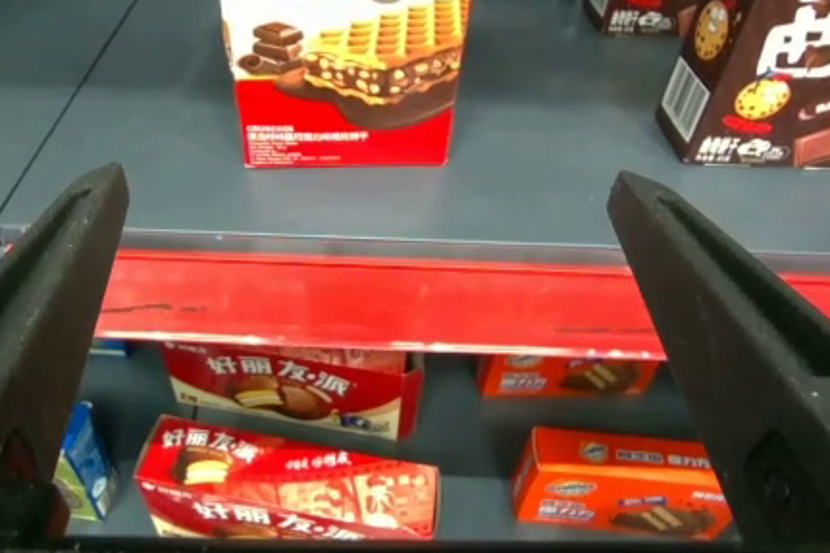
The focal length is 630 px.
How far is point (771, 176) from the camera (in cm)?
27.5
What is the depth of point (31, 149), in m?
0.298
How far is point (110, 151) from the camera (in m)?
0.296
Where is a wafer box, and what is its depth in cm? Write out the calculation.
Pixel: (347, 16)
Endpoints: (222, 13), (468, 13)
Apparent span = 468 - 222 = 246 px
True span ≈ 9.5 cm
Distance = focal length * true span / apparent span = 630 * 9.5 / 246 = 24.3 cm
